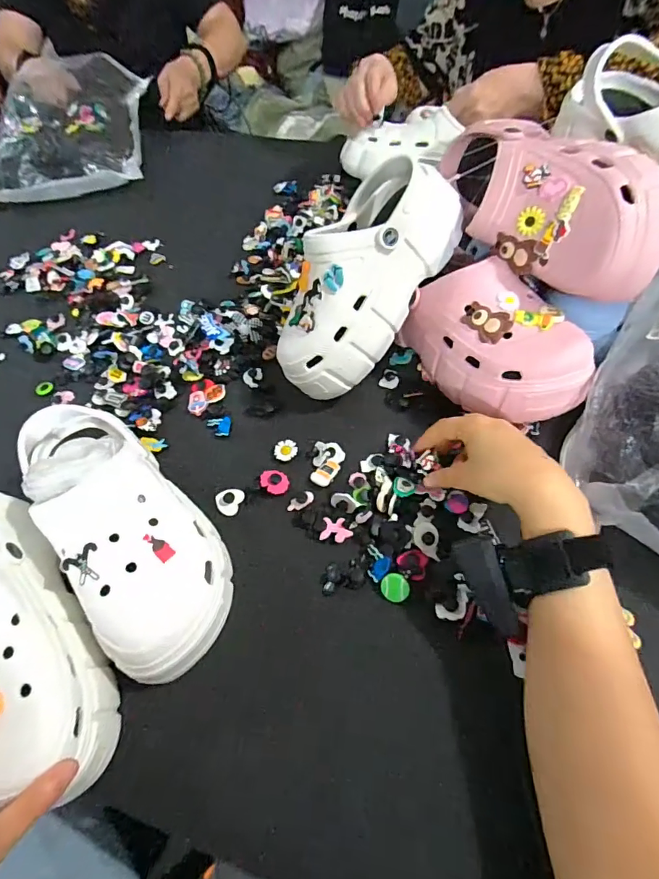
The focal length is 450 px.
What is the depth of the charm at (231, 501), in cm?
44.4
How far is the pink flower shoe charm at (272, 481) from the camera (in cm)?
44.7
